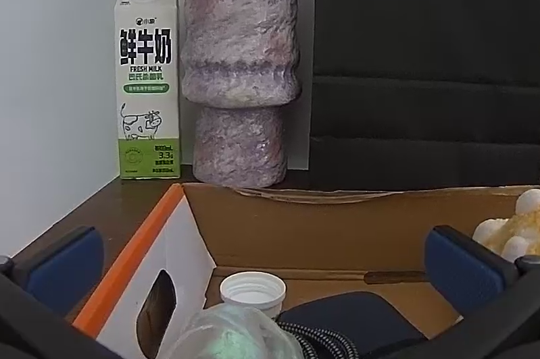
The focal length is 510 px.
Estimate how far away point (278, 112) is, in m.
0.56
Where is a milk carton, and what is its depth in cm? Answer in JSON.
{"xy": [147, 99], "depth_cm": 56.4}
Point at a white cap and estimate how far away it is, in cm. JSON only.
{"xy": [252, 290], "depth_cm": 30.4}
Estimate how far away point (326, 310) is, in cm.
26.0
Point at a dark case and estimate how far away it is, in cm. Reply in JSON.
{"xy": [349, 314], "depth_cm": 25.4}
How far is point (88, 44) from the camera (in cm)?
66.7
